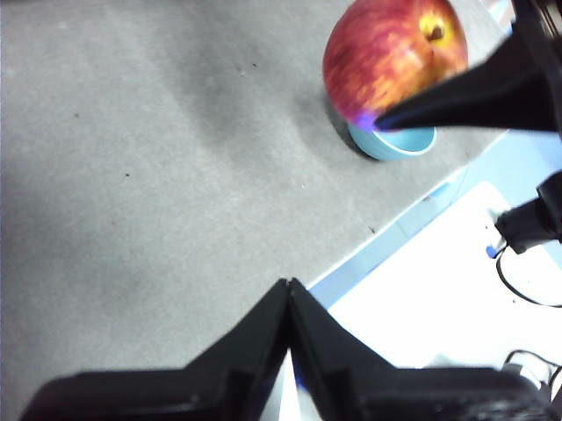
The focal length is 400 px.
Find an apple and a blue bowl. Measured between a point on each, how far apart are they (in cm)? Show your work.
Apple: at (391, 47), depth ≈ 21.1 cm
Blue bowl: at (405, 144), depth ≈ 50.5 cm
Offset across the image ≈ 9.4 cm
Depth offset = 50.5 - 21.1 = 29.4 cm
Distance = √(offset across the image² + depth offset²) = √(9.4² + 29.4²) = 30.9 cm
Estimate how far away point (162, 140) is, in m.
0.400
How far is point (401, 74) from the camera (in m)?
0.214
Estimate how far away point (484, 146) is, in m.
0.639
